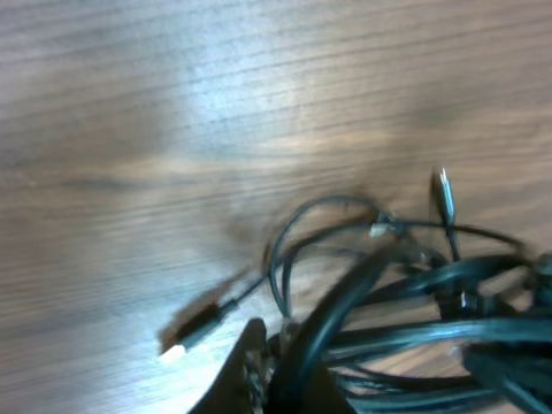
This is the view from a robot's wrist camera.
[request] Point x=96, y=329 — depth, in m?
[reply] Point x=96, y=329 sits about 0.198m away.
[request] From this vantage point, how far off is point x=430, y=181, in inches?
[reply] It's 9.5in away.
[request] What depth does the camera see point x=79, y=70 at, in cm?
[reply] It's roughly 16.7cm from the lens.
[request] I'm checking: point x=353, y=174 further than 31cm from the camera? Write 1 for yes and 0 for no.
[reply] 0
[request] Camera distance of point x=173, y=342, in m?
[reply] 0.213m.
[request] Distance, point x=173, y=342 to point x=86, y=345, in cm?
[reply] roughly 4.4cm
